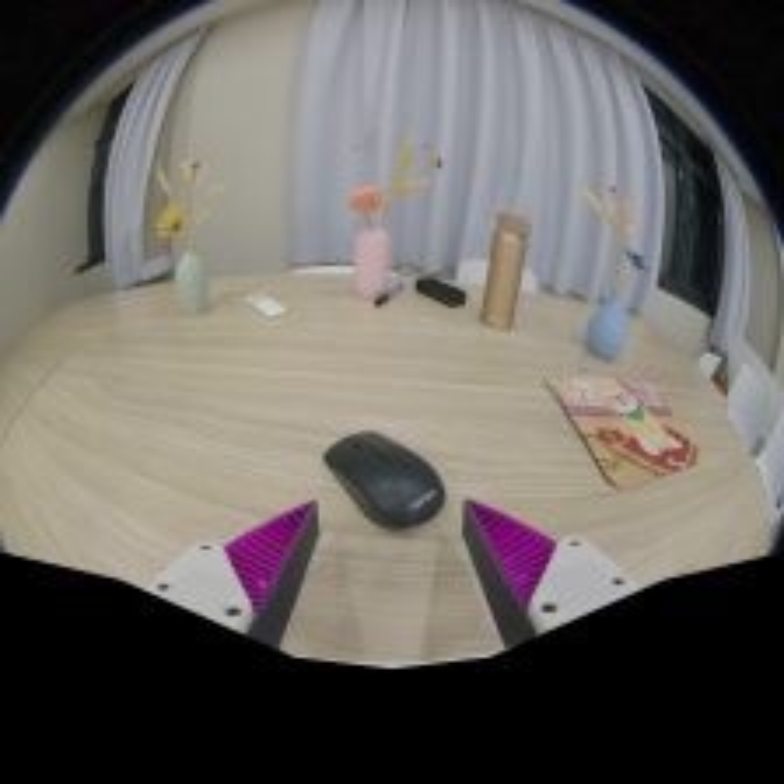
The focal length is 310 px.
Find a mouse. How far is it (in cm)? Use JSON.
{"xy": [393, 484], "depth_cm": 21.0}
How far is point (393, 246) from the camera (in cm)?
108.7
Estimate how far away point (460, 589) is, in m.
0.17
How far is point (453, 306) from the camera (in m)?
0.60
